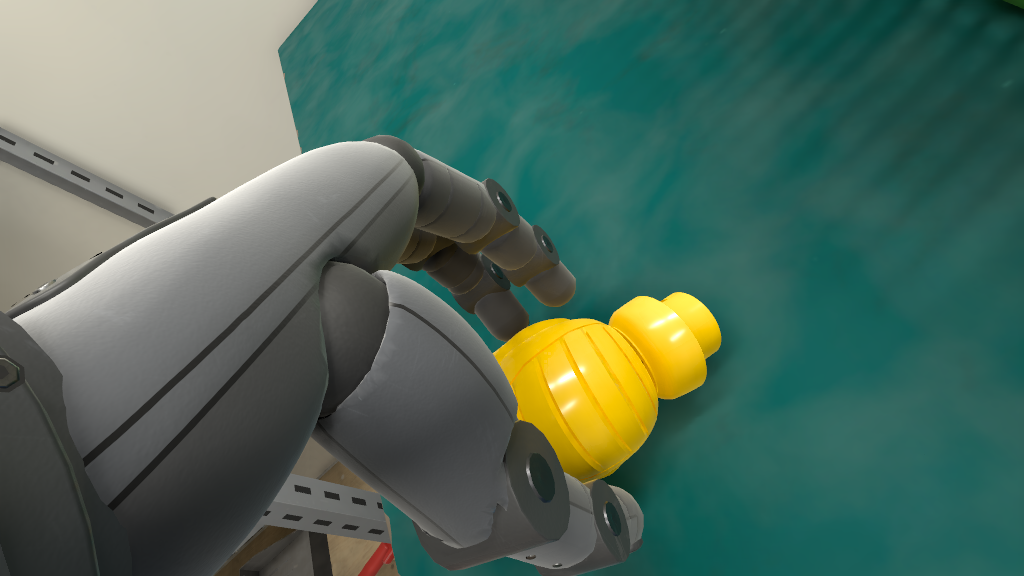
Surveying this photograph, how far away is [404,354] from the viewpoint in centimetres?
8.6

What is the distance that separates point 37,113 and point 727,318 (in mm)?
795

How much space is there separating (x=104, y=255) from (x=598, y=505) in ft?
0.346

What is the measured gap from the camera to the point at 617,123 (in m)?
0.265

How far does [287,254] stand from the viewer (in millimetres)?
80

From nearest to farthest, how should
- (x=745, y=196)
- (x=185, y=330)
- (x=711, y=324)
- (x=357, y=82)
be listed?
(x=185, y=330) → (x=711, y=324) → (x=745, y=196) → (x=357, y=82)

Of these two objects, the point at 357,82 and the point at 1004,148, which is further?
the point at 357,82

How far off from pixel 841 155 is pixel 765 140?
0.092 ft

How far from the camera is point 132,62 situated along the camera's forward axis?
0.659 meters

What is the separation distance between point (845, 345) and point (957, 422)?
32mm

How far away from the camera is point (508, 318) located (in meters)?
0.203

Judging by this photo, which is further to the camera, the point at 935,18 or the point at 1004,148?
the point at 935,18

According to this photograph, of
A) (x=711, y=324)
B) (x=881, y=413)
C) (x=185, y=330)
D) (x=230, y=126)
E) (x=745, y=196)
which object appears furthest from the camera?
(x=230, y=126)

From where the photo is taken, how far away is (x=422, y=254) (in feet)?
0.598

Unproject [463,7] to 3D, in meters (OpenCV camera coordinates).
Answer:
(-0.035, -0.201, 0.415)

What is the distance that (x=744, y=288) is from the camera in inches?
7.61

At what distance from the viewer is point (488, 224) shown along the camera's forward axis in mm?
167

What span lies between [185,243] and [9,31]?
2.498 feet

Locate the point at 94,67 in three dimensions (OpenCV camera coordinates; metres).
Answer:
(-0.469, -0.247, 0.649)

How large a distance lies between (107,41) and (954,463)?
2.653ft

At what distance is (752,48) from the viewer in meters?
0.235

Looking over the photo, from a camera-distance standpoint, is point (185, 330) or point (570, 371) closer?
point (185, 330)

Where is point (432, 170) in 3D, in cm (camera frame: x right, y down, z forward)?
(-2.0, -2.9, 14.2)
